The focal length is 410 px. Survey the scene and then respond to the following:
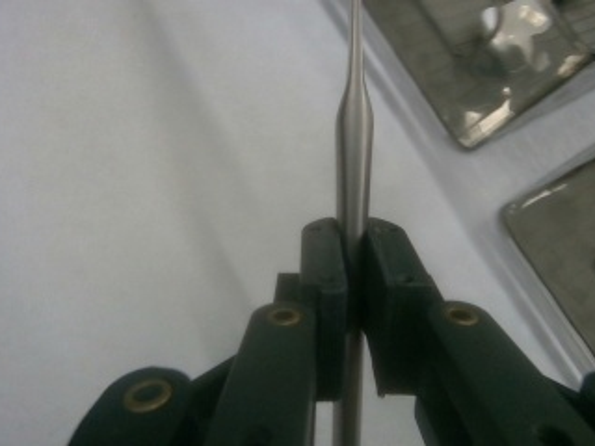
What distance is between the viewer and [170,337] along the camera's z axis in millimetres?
144

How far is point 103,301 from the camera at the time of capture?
5.60 inches

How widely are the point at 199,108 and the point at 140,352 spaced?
102 mm

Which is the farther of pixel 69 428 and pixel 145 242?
pixel 145 242

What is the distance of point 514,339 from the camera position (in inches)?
7.21

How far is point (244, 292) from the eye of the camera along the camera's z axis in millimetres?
157

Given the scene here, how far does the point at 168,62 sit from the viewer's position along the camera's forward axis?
0.594 feet

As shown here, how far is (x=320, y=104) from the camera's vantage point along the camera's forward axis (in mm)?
197

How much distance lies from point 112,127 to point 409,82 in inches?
5.93

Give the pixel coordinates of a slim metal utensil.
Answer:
[352, 121]

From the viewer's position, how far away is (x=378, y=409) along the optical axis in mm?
155

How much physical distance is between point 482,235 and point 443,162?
4.2 centimetres

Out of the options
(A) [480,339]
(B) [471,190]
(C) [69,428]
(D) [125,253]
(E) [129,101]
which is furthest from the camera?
(B) [471,190]

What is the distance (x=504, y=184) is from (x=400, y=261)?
0.166 meters

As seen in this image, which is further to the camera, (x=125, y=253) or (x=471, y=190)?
(x=471, y=190)

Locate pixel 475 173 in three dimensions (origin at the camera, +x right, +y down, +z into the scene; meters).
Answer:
(0.094, -0.026, 0.210)

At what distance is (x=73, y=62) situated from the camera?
0.554 ft

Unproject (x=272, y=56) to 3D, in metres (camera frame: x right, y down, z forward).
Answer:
(-0.012, -0.081, 0.198)
